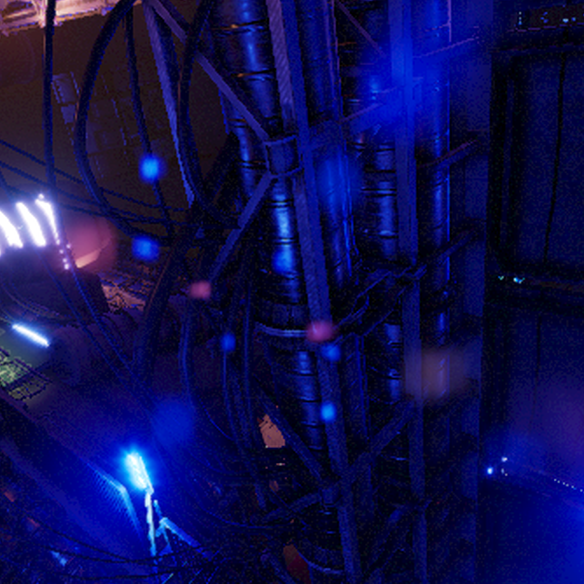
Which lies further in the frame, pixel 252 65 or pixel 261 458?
pixel 261 458

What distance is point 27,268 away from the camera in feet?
120

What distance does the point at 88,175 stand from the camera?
5.49 meters

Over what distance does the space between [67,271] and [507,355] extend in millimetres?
37280

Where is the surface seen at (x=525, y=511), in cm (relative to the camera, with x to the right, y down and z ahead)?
(511, 488, 1267)

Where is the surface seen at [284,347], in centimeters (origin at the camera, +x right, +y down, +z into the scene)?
(-14, 79, 786)

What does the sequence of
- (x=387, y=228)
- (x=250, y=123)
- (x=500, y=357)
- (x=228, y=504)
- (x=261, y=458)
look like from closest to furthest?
(x=250, y=123) < (x=261, y=458) < (x=387, y=228) < (x=500, y=357) < (x=228, y=504)

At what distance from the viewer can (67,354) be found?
23.6 m

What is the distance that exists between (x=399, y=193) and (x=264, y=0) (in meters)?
3.27

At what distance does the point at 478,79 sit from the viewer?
9013mm

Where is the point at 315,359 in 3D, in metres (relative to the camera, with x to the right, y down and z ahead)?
(0.30, 0.96, 7.91)

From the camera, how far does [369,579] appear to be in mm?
10482

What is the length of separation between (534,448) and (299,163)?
30.2 ft

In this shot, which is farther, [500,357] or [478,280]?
[500,357]

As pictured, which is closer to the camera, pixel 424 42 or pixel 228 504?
pixel 424 42

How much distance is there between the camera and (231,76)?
20.7ft

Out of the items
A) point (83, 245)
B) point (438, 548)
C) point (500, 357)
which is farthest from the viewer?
point (83, 245)

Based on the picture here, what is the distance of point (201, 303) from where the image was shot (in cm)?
734

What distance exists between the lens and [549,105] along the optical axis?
9.02 m

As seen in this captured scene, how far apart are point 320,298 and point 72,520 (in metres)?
10.5

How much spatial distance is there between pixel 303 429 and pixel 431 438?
3.83 meters

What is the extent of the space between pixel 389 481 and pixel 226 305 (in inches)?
234

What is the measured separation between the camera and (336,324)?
7.27 m
